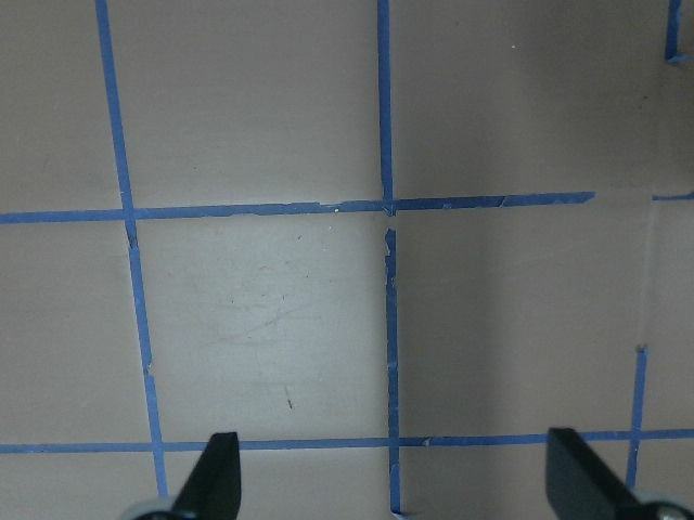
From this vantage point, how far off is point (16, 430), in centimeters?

The camera is separated from point (16, 430) by 51.4 centimeters.

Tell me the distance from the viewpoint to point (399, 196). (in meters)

Seen from the camera, point (399, 196) lies at a depth of 0.455 meters.

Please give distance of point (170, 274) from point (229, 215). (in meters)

The estimated distance from point (229, 215) to point (170, 274) is 0.082 meters.

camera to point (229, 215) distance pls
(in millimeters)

In this image, the depth of point (229, 215) is roughly 461 millimeters.

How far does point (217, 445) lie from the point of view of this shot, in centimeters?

Along the camera's viewing axis, point (217, 445) is 13.6 centimeters out.

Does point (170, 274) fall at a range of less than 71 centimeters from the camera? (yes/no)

Yes

